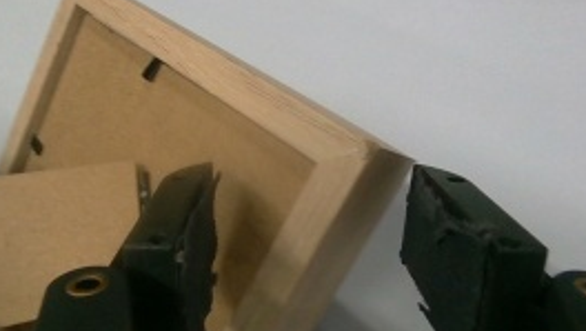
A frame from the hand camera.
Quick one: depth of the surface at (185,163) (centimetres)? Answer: About 12.2 centimetres from the camera.
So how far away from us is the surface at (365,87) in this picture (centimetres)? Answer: Somewhere near 21.4 centimetres.
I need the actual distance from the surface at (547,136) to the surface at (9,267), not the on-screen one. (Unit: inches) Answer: I get 7.1 inches.
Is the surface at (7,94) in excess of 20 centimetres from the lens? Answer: yes
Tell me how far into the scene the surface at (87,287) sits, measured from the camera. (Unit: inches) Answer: The depth is 2.6 inches.
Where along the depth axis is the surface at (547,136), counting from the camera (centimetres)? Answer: The surface at (547,136) sits about 18.3 centimetres away.
